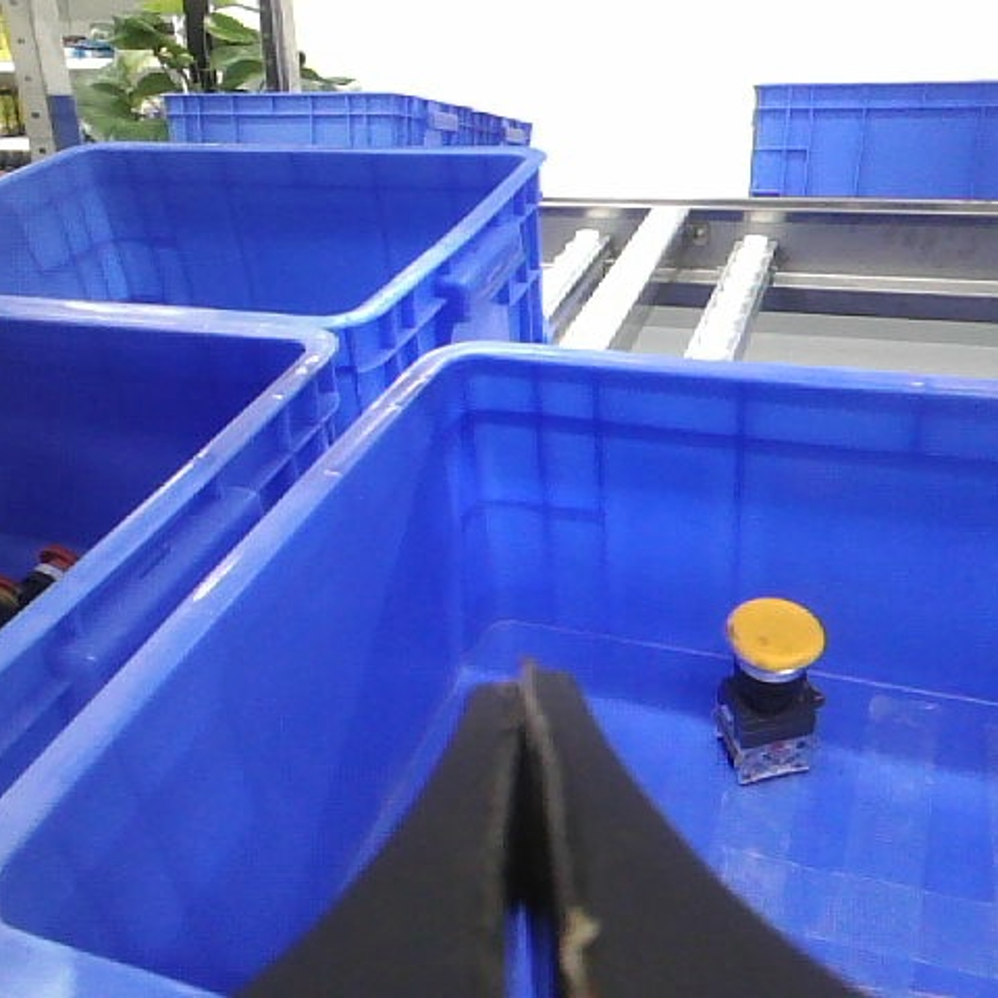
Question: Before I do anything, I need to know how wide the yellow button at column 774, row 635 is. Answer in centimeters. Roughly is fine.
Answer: 4 centimeters

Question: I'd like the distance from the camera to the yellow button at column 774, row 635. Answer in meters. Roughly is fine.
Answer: 0.40 meters

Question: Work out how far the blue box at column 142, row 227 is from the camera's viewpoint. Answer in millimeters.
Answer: 862 millimeters

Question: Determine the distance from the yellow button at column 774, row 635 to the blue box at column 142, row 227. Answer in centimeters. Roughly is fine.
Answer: 68 centimeters

